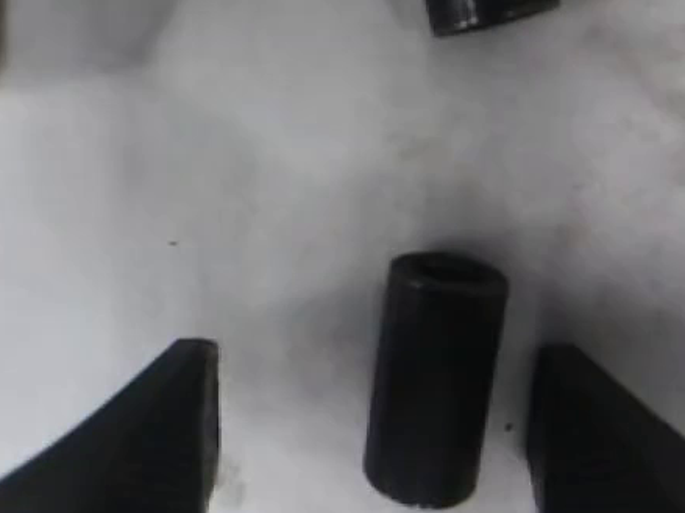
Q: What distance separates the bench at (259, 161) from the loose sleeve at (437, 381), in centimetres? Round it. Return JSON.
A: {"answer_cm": 4}
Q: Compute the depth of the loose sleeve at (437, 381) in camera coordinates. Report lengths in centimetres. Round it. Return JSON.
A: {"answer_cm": 11}
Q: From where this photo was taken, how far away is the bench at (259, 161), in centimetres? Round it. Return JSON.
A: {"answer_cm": 12}
